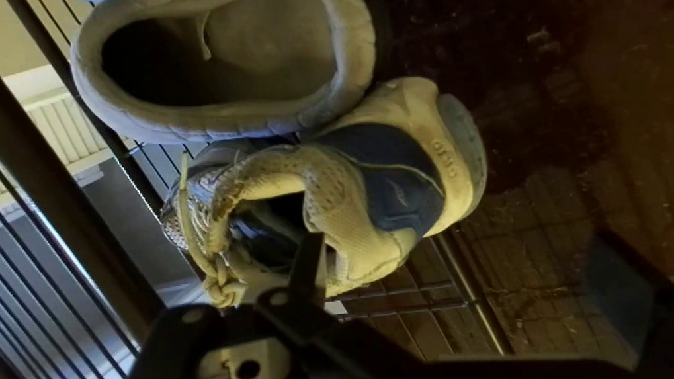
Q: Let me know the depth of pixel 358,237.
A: 19.3 centimetres
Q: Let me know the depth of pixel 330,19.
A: 22.4 centimetres
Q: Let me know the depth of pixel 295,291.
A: 11.9 centimetres
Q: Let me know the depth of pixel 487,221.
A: 44.6 centimetres
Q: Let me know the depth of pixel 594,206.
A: 38.2 centimetres
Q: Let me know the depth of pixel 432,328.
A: 67.5 centimetres
